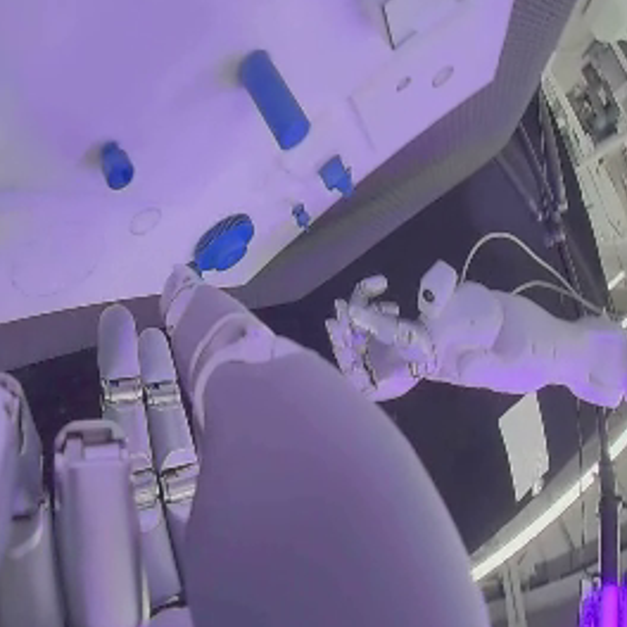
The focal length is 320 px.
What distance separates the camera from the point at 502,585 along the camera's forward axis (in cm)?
221.3

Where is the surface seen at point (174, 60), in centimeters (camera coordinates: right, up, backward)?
(-5.2, 9.0, -11.7)

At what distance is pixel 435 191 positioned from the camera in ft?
2.243

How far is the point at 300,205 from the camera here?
0.318 m

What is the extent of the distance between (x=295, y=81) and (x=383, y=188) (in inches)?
12.40

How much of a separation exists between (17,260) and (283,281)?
1.601ft

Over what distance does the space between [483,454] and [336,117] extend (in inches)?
45.40

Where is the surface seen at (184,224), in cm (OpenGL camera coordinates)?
(-9.9, 6.0, -23.9)

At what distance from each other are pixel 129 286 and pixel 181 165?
4.78 inches

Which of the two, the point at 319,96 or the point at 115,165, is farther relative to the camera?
the point at 319,96

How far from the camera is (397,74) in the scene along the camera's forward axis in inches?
9.08

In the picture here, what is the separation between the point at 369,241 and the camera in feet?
2.504

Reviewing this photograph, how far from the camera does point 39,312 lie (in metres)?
0.184

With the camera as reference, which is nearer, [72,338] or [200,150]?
[200,150]

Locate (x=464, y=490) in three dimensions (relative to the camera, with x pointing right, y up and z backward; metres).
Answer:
(0.585, -0.487, -1.064)

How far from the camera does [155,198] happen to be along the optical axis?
189 millimetres

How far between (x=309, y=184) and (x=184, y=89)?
0.194 metres

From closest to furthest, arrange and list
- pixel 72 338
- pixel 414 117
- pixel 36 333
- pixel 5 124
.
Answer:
pixel 5 124, pixel 36 333, pixel 72 338, pixel 414 117

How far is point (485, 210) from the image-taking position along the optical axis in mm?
755

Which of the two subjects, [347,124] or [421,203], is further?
[421,203]

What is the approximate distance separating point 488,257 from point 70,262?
0.847m

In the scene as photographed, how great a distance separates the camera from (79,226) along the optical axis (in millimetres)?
156

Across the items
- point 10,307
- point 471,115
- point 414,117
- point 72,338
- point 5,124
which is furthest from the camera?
point 471,115
